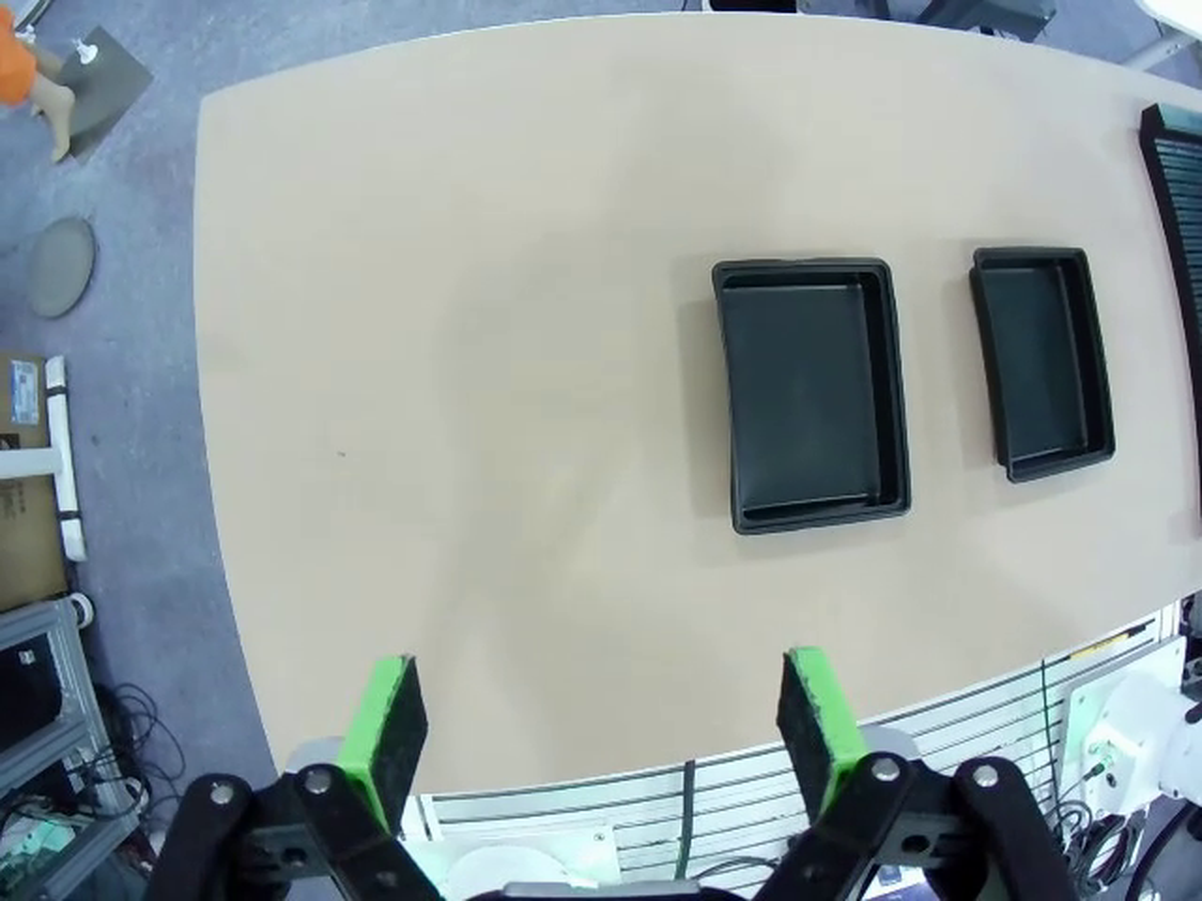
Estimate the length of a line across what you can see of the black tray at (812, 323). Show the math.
Real span ≈ 19.0 cm
Edge pixels: (802, 260), (822, 524)
Apparent span = sqrt((822 - 802)^2 + (524 - 260)^2) = 265 px
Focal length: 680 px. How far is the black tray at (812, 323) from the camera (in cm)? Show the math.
Distance = focal length * real span / apparent span = 680 * 19.0 / 265 = 48.8 cm
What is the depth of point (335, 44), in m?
1.24
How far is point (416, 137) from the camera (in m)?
0.46
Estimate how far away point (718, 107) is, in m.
0.47
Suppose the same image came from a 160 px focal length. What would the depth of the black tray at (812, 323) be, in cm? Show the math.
Distance = focal length * real span / apparent span = 160 * 19.0 / 265 = 11.5 cm
